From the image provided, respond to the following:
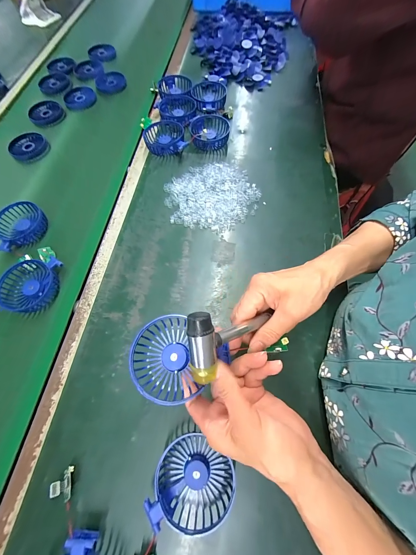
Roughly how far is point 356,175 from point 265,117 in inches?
12.34

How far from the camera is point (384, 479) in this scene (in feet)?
0.658

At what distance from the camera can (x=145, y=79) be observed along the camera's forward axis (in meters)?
0.932

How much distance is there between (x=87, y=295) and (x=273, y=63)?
0.785 m

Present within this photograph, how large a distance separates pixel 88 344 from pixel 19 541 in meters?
0.220

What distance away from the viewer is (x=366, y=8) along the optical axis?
0.381 metres

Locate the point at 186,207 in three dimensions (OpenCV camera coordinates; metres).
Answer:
(-0.043, -0.137, 0.433)

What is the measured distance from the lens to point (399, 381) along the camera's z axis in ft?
0.663

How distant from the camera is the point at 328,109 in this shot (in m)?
0.537

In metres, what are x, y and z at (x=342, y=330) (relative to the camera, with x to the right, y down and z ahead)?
(0.168, 0.066, 0.278)

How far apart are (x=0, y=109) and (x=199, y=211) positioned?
70.1cm

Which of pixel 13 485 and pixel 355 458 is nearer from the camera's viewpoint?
pixel 355 458

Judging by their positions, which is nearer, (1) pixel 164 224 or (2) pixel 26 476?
(2) pixel 26 476

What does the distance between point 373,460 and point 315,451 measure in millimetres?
61

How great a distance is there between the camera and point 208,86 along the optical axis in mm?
591

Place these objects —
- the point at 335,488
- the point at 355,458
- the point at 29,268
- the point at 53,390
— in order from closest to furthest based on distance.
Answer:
the point at 335,488 → the point at 355,458 → the point at 53,390 → the point at 29,268

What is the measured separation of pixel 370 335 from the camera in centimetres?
23.4

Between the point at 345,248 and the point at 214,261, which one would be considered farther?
the point at 214,261

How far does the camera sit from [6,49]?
0.863m

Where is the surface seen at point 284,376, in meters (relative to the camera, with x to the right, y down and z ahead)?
(0.114, 0.147, 0.330)

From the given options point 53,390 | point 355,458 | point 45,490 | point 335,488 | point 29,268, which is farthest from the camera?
point 29,268

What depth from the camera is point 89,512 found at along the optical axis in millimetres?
265

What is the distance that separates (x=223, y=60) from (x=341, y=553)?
3.076 feet
